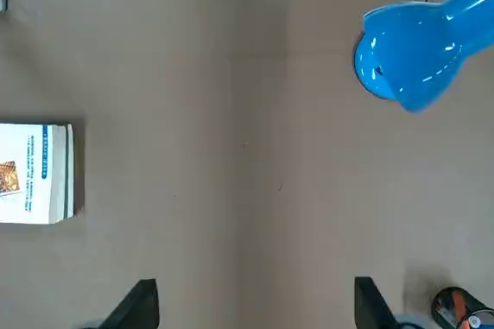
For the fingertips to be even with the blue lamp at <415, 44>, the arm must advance 15 cm.
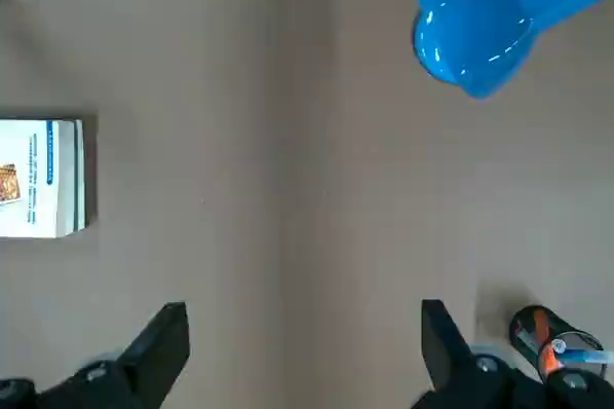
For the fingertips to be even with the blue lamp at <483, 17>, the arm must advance 15 cm.
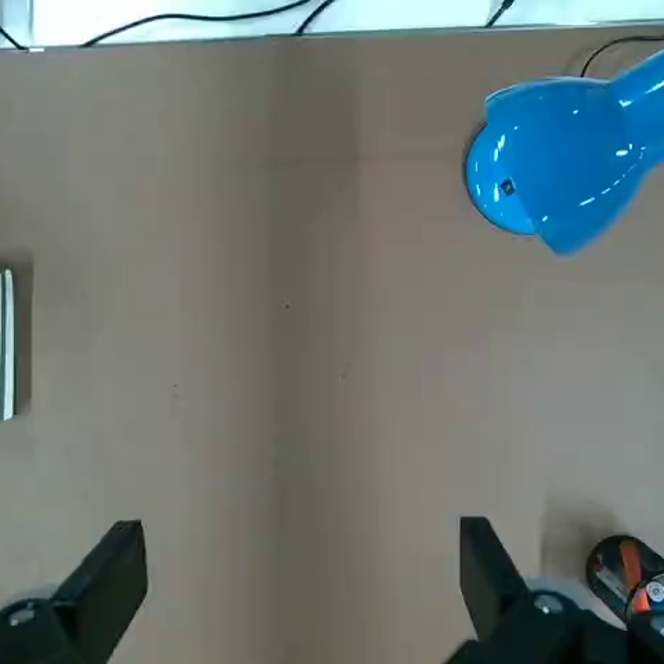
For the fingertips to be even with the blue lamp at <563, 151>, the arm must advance 15 cm.
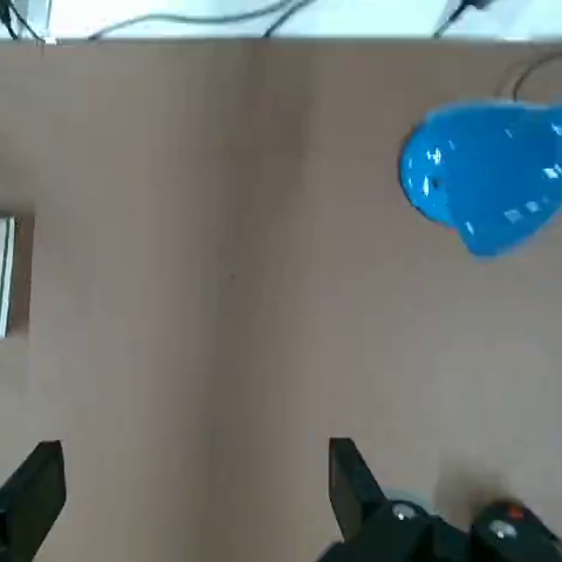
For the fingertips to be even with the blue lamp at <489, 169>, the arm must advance 12 cm.
